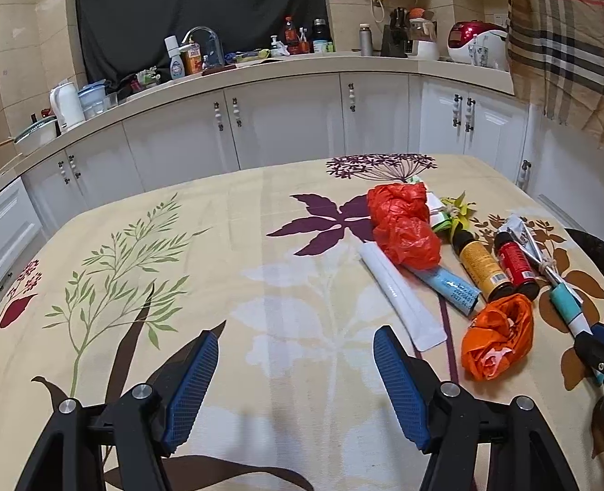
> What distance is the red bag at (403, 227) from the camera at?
20.2 centimeters
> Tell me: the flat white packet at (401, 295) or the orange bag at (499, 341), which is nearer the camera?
the orange bag
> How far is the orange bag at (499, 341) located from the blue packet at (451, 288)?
6.0 centimeters
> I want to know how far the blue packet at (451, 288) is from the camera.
17.6 centimeters
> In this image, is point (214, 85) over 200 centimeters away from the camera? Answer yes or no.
no
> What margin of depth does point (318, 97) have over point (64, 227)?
58.9 centimeters
